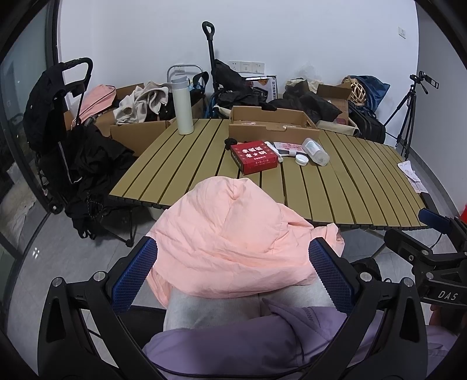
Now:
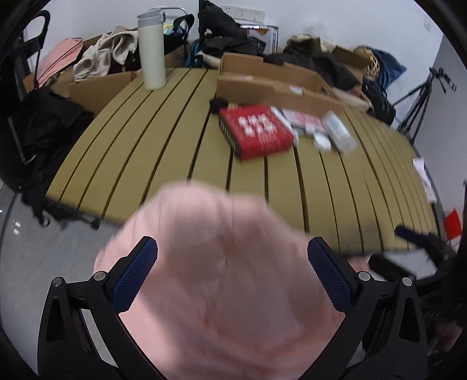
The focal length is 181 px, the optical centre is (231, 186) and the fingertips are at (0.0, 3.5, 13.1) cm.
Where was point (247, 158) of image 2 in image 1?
[248, 173]
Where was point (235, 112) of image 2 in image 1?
[241, 146]
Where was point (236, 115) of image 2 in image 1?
[241, 148]
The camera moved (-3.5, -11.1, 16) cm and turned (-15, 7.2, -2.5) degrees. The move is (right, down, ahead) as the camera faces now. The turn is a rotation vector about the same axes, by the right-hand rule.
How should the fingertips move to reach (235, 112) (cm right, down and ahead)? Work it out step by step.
Match in image 1: (241, 146)
Lens distortion: too large to triangulate
Depth ≈ 30.8 cm
Right of the camera ≈ 0.7 cm
Down from the camera ≈ -13.2 cm
From the fingertips = (right, down, depth) - fingertips = (0.7, -13.2, 30.8) - (0.0, 3.5, 13.1) = (0.7, -16.7, 17.7) cm
Between the fingers? no
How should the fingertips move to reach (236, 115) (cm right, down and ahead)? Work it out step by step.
Match in image 1: (241, 148)
Lens distortion: too large to triangulate
Depth ≈ 30.4 cm
Right of the camera ≈ 0.8 cm
Down from the camera ≈ -12.5 cm
From the fingertips = (right, down, depth) - fingertips = (0.8, -12.5, 30.4) - (0.0, 3.5, 13.1) = (0.8, -16.0, 17.3) cm
Between the fingers? no
